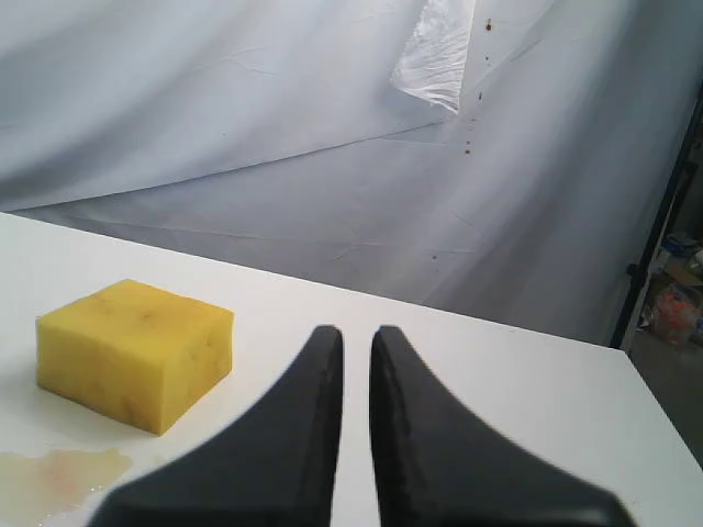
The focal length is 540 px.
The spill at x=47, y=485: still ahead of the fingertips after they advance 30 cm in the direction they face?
Nope.

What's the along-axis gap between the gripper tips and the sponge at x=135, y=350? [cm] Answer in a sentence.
In the pointing direction, the distance still to close between the jaws and the sponge at x=135, y=350 is 25.0 cm.

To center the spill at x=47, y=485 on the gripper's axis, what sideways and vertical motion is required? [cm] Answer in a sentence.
To line the gripper up with the spill at x=47, y=485 in its own frame, it should move 19.7 cm to the left and 20.0 cm down.

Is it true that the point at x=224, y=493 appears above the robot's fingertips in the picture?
Nope.

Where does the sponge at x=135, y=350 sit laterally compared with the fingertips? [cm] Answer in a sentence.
To line the gripper up with the sponge at x=135, y=350, it needs to move 15.7 cm to the left.

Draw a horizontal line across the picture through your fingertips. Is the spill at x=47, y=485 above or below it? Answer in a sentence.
The spill at x=47, y=485 appears below the fingertips in the picture.

